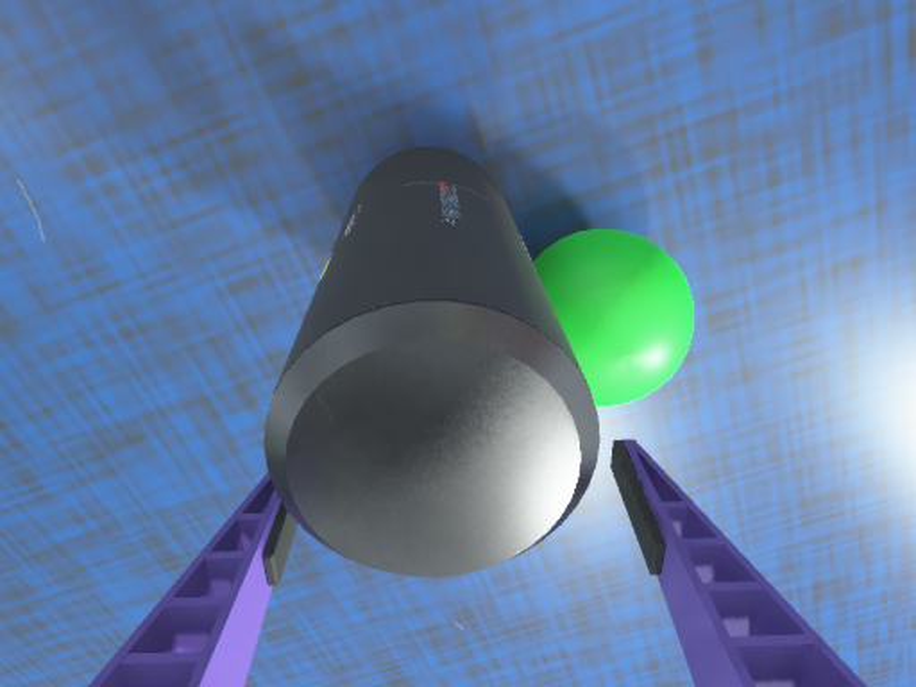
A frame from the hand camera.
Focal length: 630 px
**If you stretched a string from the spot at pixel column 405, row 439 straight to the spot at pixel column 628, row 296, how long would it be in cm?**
Approx. 10 cm

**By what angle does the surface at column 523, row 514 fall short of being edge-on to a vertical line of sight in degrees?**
Approx. 90°

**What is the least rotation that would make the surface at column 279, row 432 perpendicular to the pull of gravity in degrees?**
Approx. 44°

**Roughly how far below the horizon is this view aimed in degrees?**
Approx. 63°

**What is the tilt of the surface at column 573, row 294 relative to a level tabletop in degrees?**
Approx. 50°

